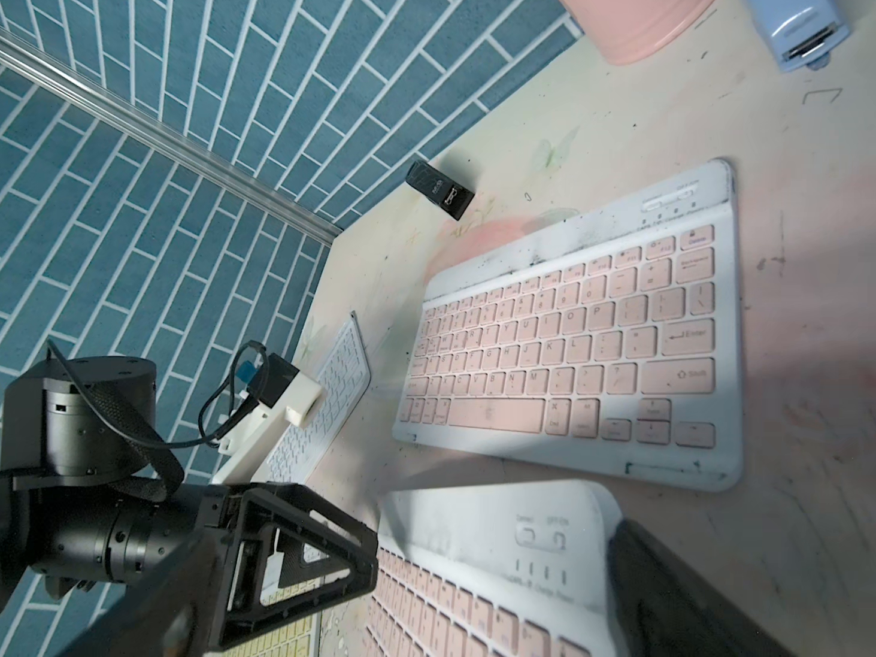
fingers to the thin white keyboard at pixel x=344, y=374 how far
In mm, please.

approximately 387mm

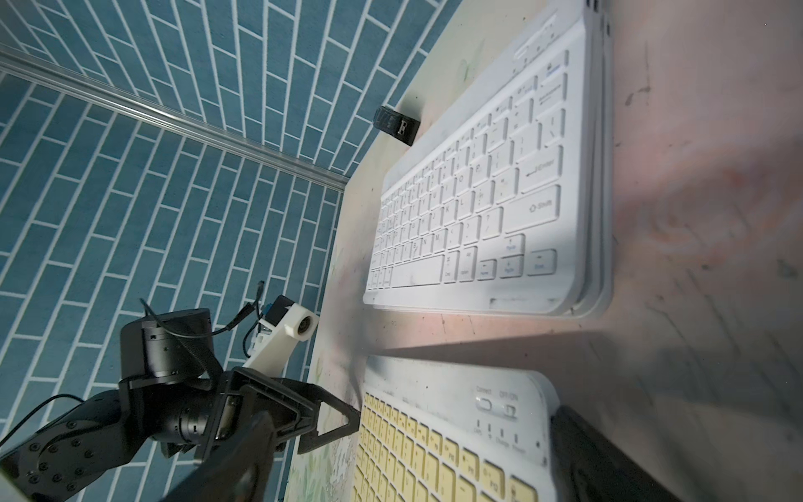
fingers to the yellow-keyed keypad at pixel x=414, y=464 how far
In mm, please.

approximately 104mm

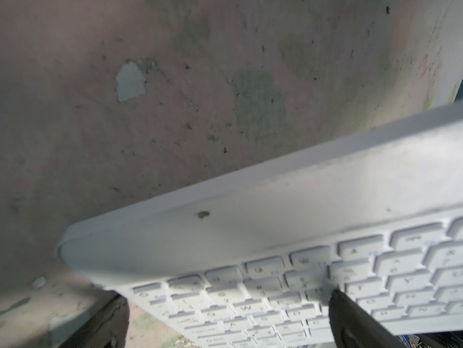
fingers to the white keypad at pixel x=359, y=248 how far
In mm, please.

approximately 59mm

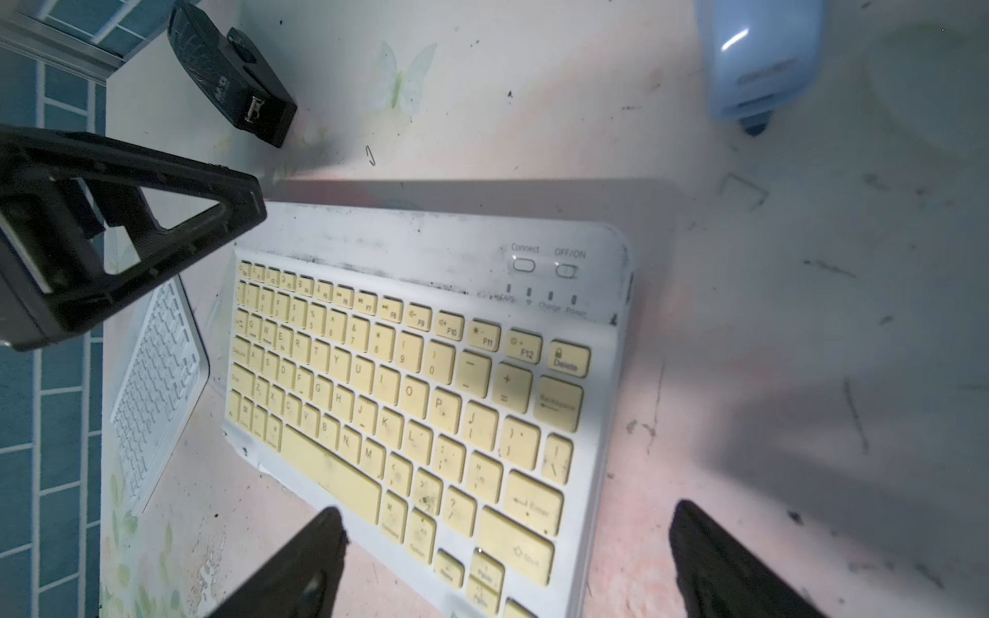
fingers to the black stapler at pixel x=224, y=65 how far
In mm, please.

approximately 274mm

